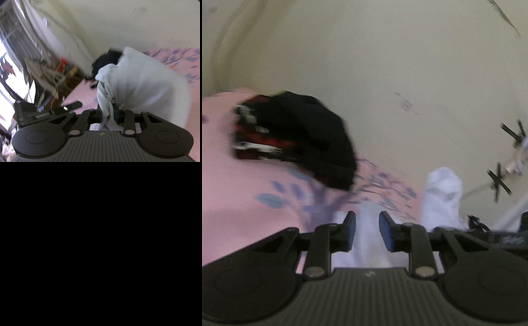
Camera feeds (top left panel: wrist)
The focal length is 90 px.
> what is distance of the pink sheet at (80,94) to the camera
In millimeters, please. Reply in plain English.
The pink sheet at (80,94) sits 487 mm from the camera.
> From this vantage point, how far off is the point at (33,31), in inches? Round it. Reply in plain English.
The point at (33,31) appears at a camera distance of 27 in.
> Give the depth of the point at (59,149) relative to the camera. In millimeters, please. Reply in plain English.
The point at (59,149) appears at a camera distance of 37 mm.
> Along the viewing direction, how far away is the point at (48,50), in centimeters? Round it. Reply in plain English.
Along the camera's viewing axis, the point at (48,50) is 92 cm out.
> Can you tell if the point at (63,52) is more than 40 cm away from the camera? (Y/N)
Y.
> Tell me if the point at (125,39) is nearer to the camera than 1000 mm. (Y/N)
Y.
